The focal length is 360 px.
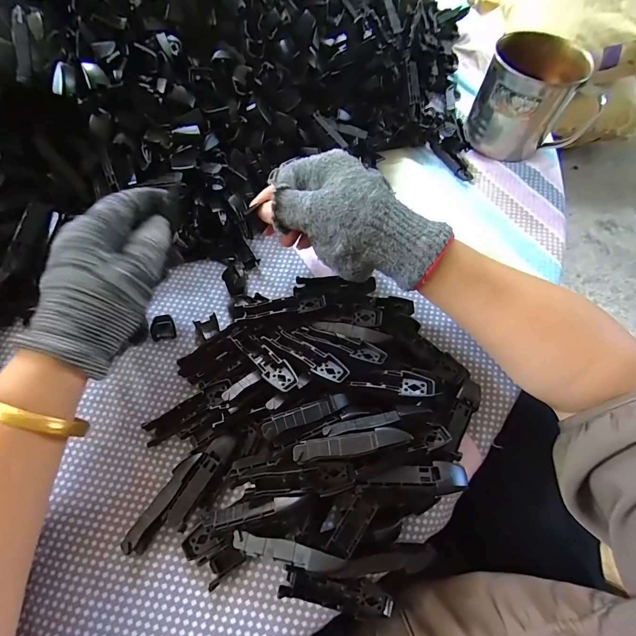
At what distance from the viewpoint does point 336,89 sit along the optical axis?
37.2cm

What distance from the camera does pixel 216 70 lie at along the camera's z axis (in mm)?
327

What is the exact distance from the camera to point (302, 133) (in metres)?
0.369

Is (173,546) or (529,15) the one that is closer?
(173,546)

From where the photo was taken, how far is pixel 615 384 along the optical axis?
240 millimetres

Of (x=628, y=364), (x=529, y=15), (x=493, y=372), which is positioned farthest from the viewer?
(x=529, y=15)

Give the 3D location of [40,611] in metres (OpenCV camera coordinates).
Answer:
(-0.169, 0.178, 0.219)

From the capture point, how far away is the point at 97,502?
0.806ft

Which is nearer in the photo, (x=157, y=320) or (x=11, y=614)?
(x=11, y=614)

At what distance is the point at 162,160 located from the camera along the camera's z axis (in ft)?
0.994

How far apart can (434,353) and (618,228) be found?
166.0 cm

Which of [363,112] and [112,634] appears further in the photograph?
[363,112]

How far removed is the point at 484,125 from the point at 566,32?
1.401 m

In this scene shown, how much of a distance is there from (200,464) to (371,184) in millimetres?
220

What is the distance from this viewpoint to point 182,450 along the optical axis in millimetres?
262

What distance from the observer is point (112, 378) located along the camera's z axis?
0.930ft

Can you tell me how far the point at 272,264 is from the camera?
338 mm

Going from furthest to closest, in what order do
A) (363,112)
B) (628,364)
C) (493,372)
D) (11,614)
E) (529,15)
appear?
(529,15), (363,112), (493,372), (628,364), (11,614)

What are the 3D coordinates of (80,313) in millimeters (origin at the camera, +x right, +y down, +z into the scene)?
(-131, -2, 198)

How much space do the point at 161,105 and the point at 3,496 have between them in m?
0.302

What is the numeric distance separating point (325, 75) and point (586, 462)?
402 mm

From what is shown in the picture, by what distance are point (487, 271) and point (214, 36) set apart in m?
0.319

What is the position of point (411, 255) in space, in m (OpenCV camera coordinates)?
(0.062, -0.042, 0.240)
